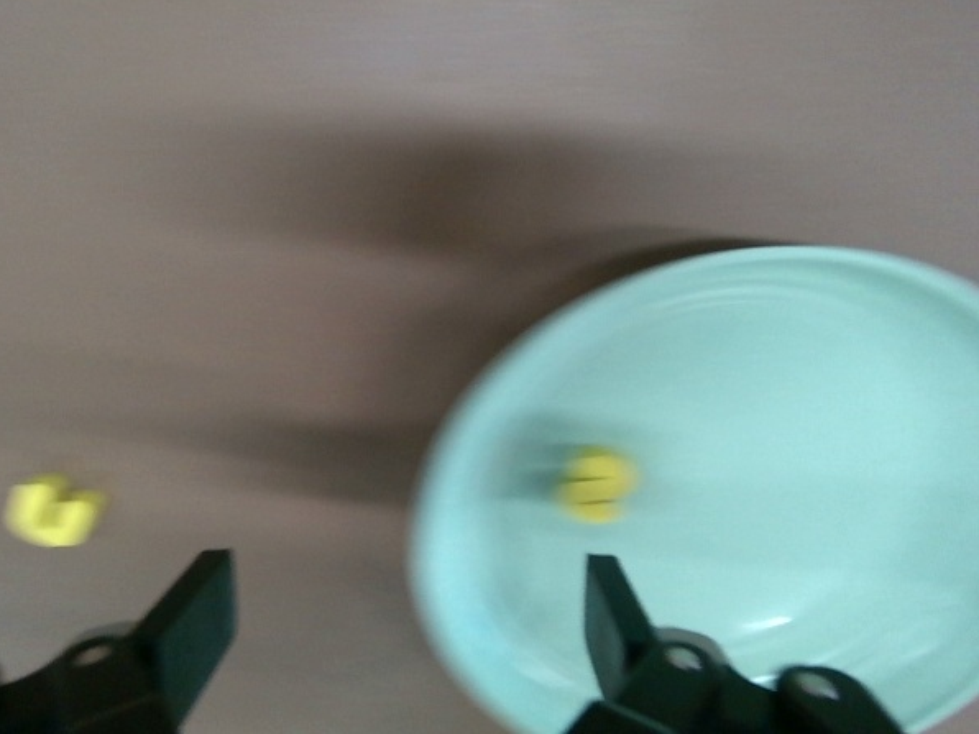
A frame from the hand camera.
Which way in the onboard image, up or down, gets the tool pointing at the pale mint-green round plate seen at [782, 358]?

The gripper should go up.

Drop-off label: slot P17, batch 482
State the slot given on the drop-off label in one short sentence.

The drop-off slot is P17.

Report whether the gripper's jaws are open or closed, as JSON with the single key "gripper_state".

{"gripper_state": "open"}

how far in front of the tool tip is the pale mint-green round plate seen at [782, 358], along the approach

0.033 m more.

How far do I need to slide sideways to line up with the pale mint-green round plate seen at [782, 358]?

Roughly 0.110 m right for the pale mint-green round plate seen at [782, 358].

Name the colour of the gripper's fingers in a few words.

Black or very dark

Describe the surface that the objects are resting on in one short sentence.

The objects are on a plain, greyish-brown surface.

